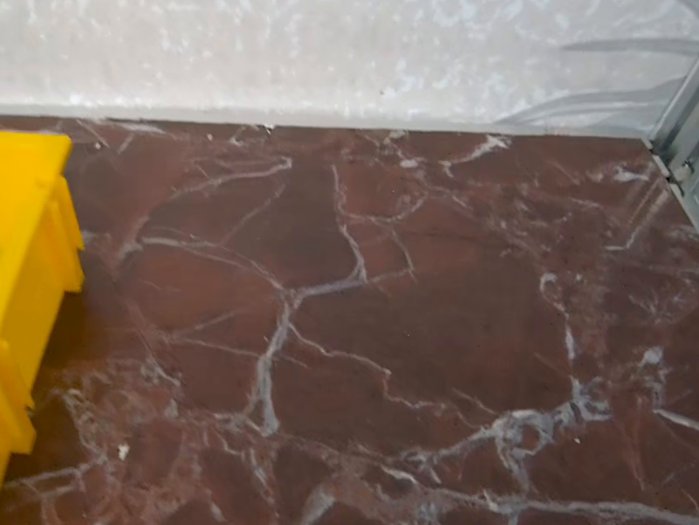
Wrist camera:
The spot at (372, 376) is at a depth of 32 cm.
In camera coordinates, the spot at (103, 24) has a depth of 41 cm.
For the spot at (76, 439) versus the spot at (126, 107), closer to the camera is the spot at (76, 439).
